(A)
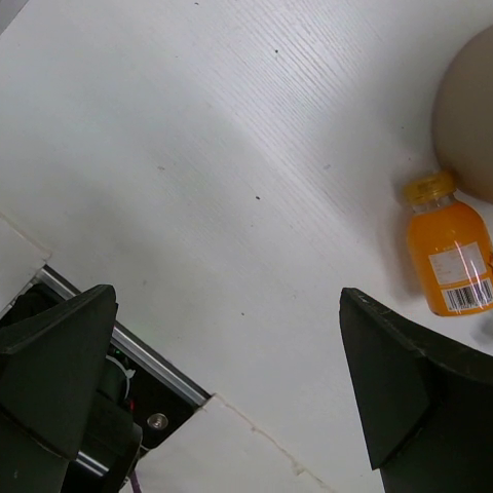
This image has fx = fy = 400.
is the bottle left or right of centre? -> right
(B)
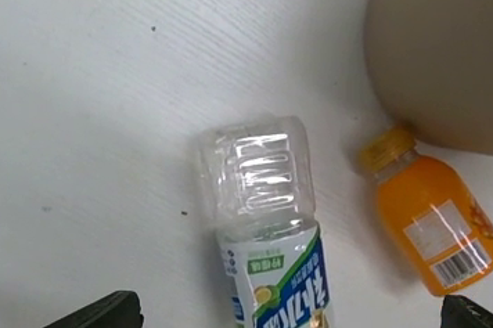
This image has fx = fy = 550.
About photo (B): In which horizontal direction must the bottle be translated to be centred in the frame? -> left
